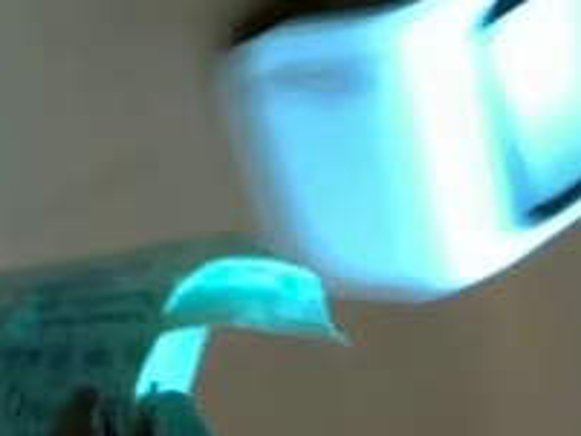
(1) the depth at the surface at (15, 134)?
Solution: It's 22.0 cm away.
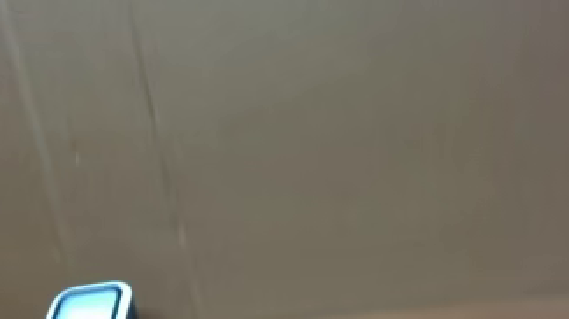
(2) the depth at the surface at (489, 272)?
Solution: It's 63.2 cm away.
